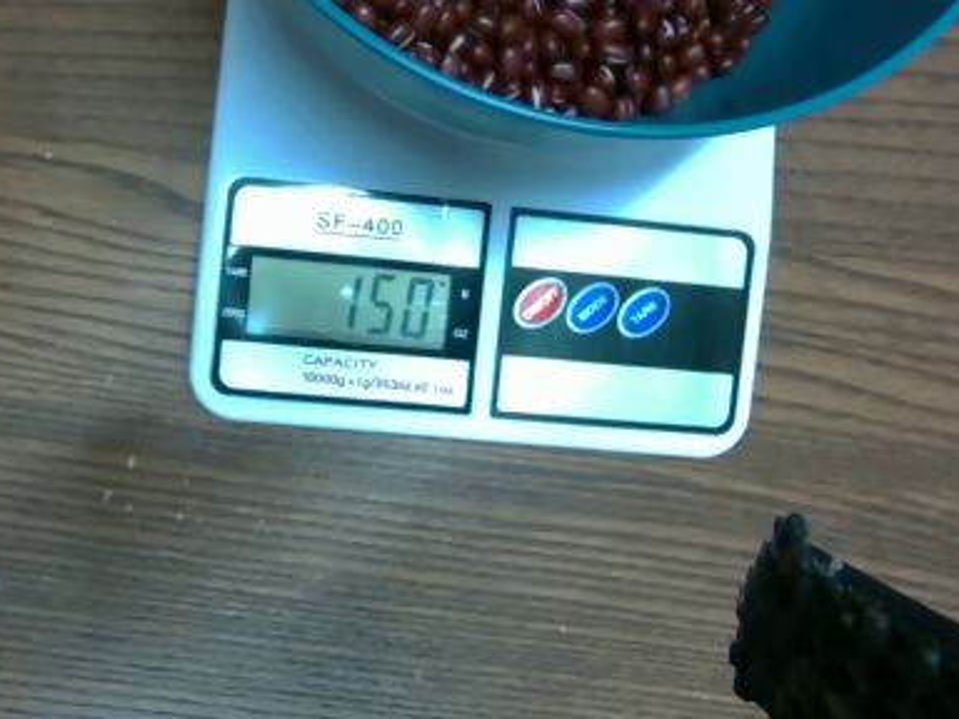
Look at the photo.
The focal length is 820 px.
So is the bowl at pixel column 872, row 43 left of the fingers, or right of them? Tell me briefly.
I'd say right.
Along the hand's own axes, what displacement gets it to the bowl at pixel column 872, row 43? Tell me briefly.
You'd move 3.7 inches right, 1.9 inches up and 3.3 inches forward.
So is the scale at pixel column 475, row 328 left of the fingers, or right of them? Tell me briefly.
I'd say right.
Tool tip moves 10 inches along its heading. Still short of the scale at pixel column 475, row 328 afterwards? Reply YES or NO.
NO
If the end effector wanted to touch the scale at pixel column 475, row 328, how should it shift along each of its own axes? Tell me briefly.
Shift 1.1 inches right, 1.2 inches down and 4.6 inches forward.
